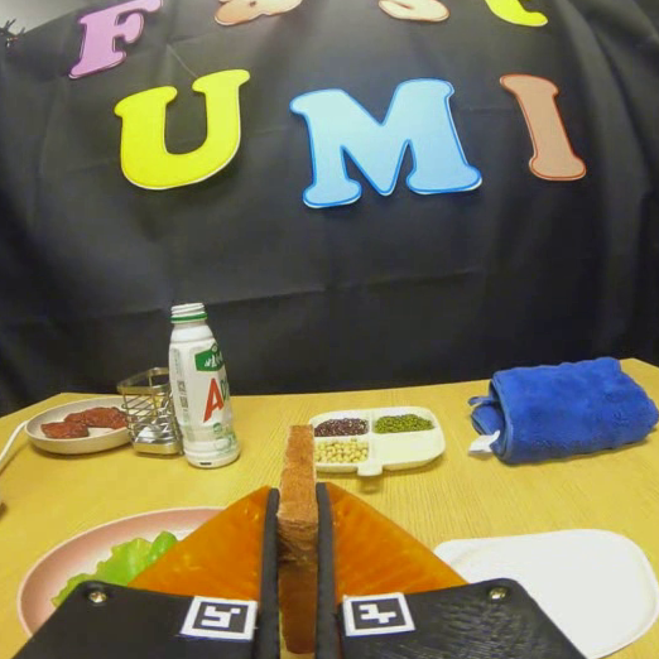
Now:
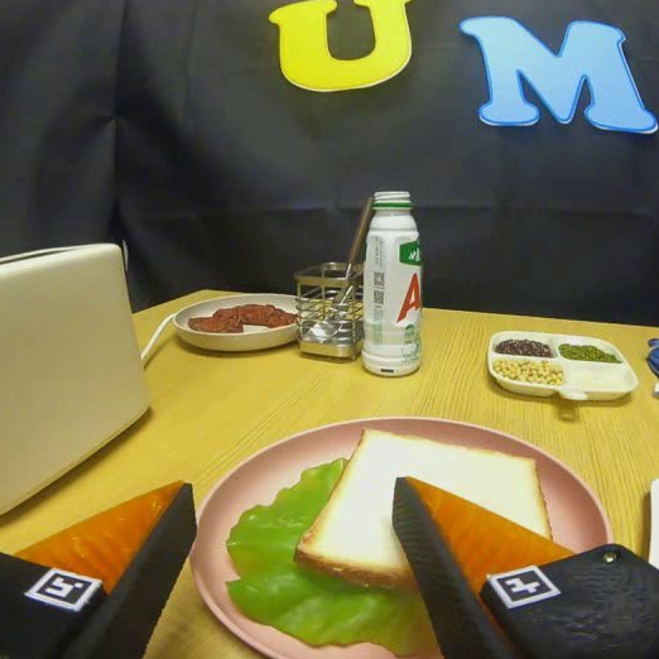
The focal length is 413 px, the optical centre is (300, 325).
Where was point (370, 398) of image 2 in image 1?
[188, 489]
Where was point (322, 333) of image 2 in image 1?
[150, 435]
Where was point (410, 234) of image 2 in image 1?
[205, 342]
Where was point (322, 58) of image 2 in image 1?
[158, 153]
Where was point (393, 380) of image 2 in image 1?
[210, 471]
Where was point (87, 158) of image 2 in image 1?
out of view
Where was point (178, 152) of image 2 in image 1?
[31, 253]
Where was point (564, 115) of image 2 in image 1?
[386, 187]
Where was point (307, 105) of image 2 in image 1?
[144, 202]
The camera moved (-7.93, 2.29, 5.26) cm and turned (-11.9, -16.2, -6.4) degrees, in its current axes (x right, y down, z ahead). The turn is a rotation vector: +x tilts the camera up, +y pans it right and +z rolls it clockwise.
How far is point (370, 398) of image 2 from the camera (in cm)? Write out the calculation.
Same point in image 1: (188, 489)
Lens distortion: too large to triangulate
Depth by eye ≈ 36.5 cm
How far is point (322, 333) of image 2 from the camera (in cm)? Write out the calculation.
Same point in image 1: (150, 435)
Lens distortion: too large to triangulate
Depth by eye ≈ 46.3 cm
